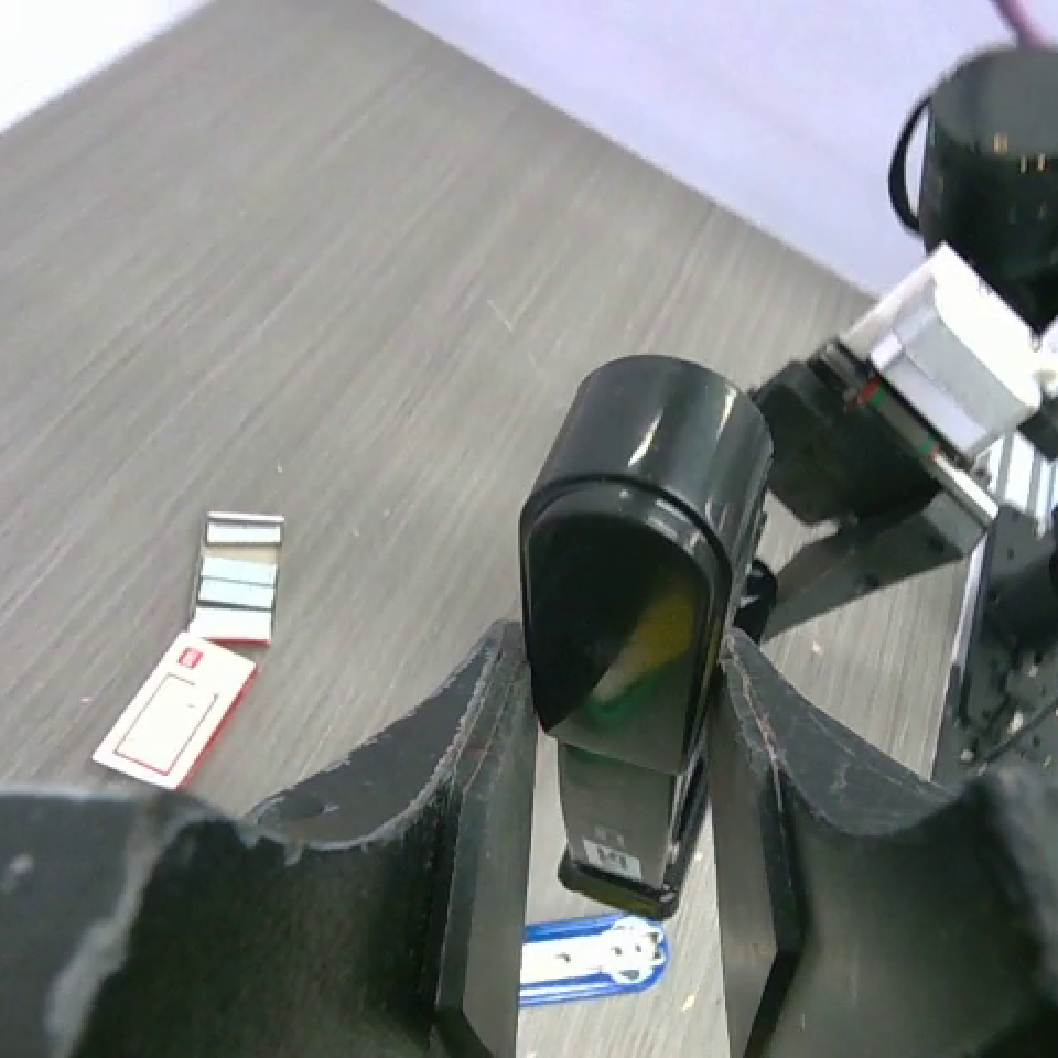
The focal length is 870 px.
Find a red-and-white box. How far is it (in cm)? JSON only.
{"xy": [192, 688], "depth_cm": 40.8}
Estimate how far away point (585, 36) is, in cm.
71.6
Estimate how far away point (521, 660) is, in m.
0.12
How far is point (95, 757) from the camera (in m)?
0.38
